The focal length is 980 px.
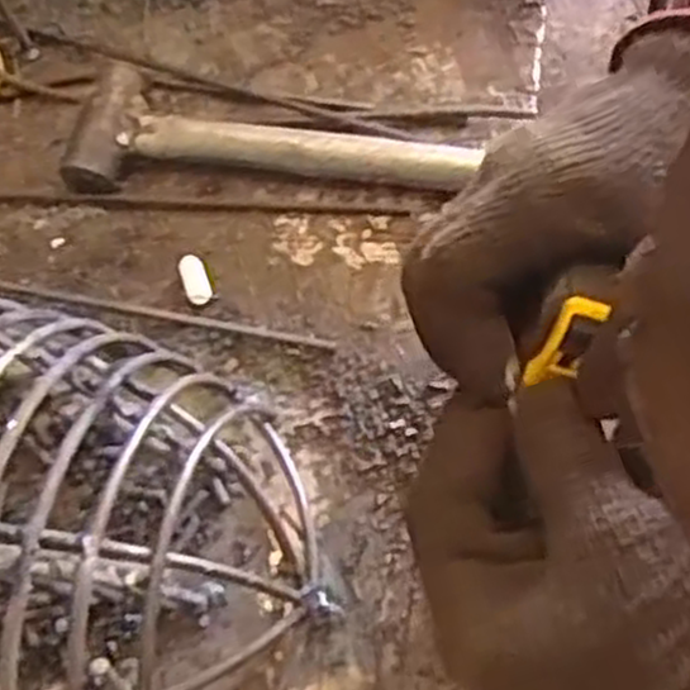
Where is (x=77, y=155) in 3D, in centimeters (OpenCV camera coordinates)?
(-13.8, -9.9, 51.6)

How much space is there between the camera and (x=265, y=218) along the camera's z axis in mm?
521

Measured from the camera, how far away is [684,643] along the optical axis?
0.883ft

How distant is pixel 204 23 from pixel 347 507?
30.5cm

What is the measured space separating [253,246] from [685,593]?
30.8 cm

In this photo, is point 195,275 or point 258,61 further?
point 258,61

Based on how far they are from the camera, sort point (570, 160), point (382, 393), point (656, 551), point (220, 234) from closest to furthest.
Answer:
1. point (656, 551)
2. point (570, 160)
3. point (382, 393)
4. point (220, 234)

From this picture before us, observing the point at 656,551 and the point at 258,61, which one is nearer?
the point at 656,551

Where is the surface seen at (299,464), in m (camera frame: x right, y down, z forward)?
(-0.021, 0.055, 0.467)

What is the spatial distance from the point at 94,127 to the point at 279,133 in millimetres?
96

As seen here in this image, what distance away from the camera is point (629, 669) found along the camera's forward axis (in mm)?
274

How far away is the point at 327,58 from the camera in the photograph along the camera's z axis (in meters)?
0.561

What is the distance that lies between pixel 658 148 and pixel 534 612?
0.499ft

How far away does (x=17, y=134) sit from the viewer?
55.7 centimetres

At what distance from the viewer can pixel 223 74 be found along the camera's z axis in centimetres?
56.2

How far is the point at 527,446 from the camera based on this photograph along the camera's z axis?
32.4cm

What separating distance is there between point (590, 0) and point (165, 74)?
122.8 centimetres

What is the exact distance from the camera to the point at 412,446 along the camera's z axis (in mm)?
460

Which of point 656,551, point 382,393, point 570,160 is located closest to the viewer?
point 656,551

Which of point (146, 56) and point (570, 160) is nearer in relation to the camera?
point (570, 160)

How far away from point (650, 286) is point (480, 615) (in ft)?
0.381

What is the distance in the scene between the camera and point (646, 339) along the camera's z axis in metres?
0.253

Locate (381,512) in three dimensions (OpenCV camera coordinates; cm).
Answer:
(1.7, 7.5, 45.0)
